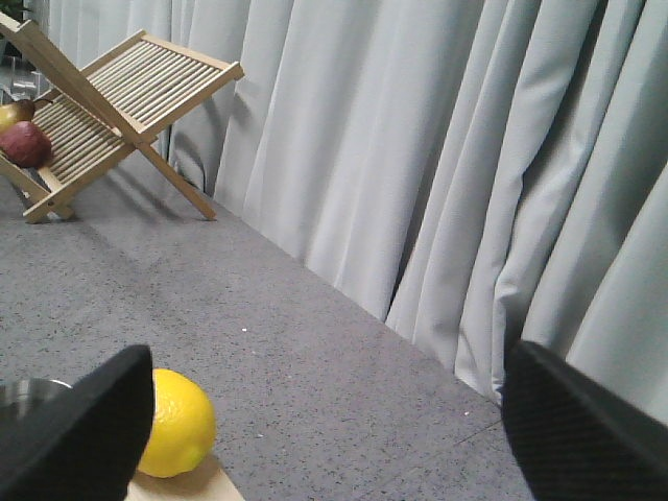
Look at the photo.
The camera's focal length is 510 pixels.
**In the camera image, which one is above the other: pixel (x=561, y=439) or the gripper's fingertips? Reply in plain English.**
In the camera image, the gripper's fingertips are above pixel (x=561, y=439).

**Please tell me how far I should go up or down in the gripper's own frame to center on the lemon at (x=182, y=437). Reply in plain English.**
The gripper's vertical error to the lemon at (x=182, y=437), expressed in its own frame, is 16.9 centimeters down.

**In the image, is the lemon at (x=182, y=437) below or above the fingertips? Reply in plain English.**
The lemon at (x=182, y=437) appears below the fingertips in the image.

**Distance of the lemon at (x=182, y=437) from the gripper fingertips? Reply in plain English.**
The Euclidean distance from the gripper fingertips to the lemon at (x=182, y=437) is 26.2 centimeters.

